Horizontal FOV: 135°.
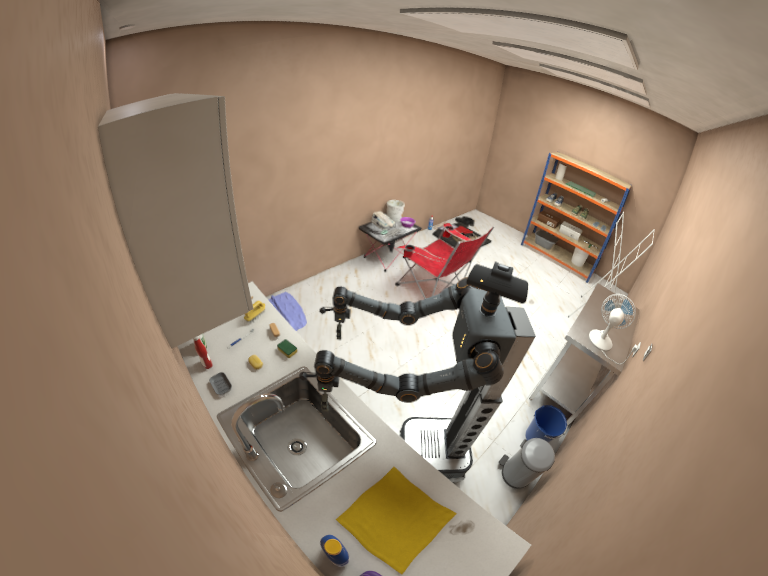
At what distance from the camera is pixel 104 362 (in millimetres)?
150

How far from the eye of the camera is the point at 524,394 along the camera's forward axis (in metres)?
2.56

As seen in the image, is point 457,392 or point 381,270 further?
point 381,270

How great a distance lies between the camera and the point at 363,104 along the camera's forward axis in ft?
9.29

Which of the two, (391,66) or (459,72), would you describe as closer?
(391,66)

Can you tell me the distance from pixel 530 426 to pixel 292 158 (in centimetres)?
296.9

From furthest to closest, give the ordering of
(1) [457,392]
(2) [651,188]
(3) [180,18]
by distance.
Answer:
(2) [651,188], (1) [457,392], (3) [180,18]

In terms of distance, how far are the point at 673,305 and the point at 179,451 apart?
7.029ft

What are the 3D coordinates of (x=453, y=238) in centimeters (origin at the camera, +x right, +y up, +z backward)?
(98.6, 70.3, -452.3)

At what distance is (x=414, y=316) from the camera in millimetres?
1465

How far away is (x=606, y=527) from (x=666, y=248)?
9.742ft

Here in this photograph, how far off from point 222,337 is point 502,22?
2.23m

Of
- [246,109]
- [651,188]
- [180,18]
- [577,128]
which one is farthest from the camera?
[577,128]

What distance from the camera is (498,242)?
467.0cm

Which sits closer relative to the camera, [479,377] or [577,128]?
[479,377]

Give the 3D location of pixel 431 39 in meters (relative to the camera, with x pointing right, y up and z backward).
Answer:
(0.491, 2.568, -2.666)

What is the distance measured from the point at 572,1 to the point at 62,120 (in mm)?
1318

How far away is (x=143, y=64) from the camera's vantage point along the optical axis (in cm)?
136.1

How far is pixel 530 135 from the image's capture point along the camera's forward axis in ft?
13.92

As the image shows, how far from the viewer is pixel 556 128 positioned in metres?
3.89

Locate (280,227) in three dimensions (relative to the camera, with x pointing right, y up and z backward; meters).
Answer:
(-0.984, 0.575, -2.961)

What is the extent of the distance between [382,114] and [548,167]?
9.074 ft

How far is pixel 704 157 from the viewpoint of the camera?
174.6 centimetres
